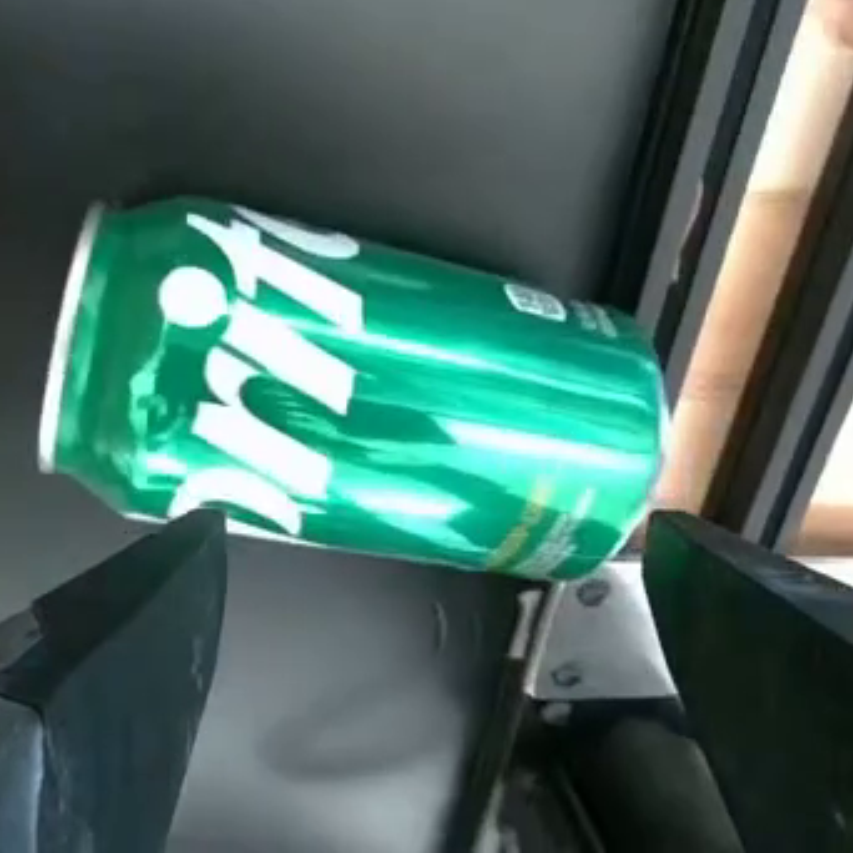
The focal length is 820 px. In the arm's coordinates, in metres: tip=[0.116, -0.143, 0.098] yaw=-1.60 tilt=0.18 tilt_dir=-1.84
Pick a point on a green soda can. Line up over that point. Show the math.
Green soda can: pixel (310, 380)
Where the gripper would land: (368, 403)
Offset right in the picture: about -0.011 m
Offset up in the picture: about 0.005 m
Picture right, in the arm's axes = (cos(yaw), sin(yaw)) = (cos(-1.60), sin(-1.60)) = (-0.029, -1.000)
Picture up, in the arm's axes = (-sin(yaw), cos(yaw)) = (1.000, -0.029)
Move = offset right * picture right + offset up * picture up = -0.011 * (-0.029, -1.000) + 0.005 * (1.000, -0.029) = (0.005, 0.011) m
Target = tip + move = (0.116, -0.143) + (0.005, 0.011) = (0.121, -0.132) m
Distance to move = sqrt(0.005^2 + 0.011^2) = 0.012 m
Lined up already (within 0.02 m)? 0.012 < 0.02, so yes
